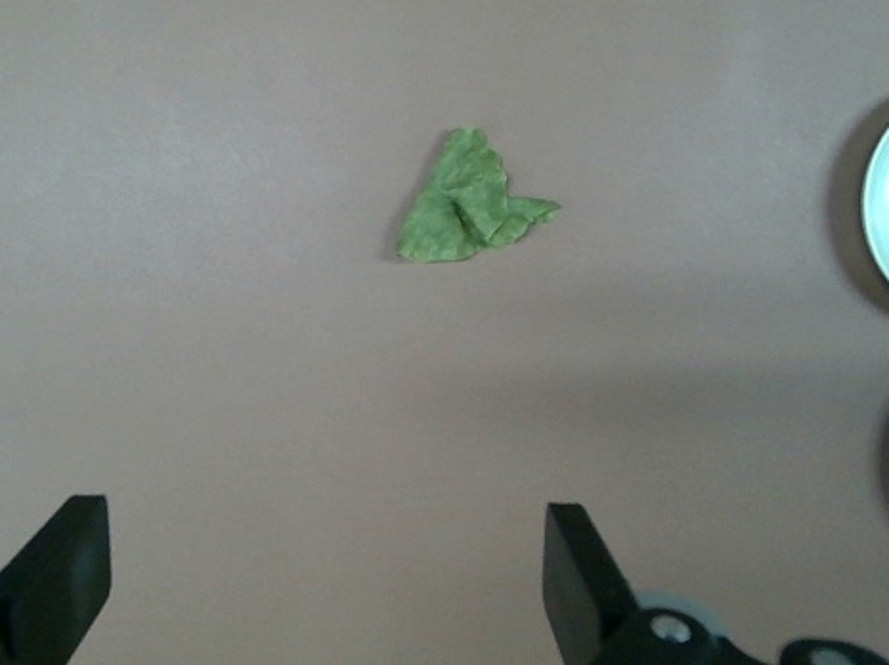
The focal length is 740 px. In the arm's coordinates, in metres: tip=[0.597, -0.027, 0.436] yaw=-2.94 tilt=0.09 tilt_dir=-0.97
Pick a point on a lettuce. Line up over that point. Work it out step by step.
Lettuce: at (469, 199)
Spot straight below the gripper: (382, 332)
Error right in the picture ≈ 0.069 m
Error up in the picture ≈ 0.105 m
Picture right, in the arm's axes = (cos(yaw), sin(yaw)) = (cos(-2.94), sin(-2.94)) = (-0.980, -0.200)
Picture up, in the arm's axes = (-sin(yaw), cos(yaw)) = (0.200, -0.980)
Move = error right × picture right + error up × picture up = 0.069 × (-0.980, -0.200) + 0.105 × (0.200, -0.980) = (-0.047, -0.117) m
New position = tip + move = (0.597, -0.027) + (-0.047, -0.117) = (0.550, -0.144) m
Length of the move = √((-0.047)² + (-0.117)²) = 0.126 m
Lined up already (within 0.02 m)? 0.126 ≥ 0.02, so no
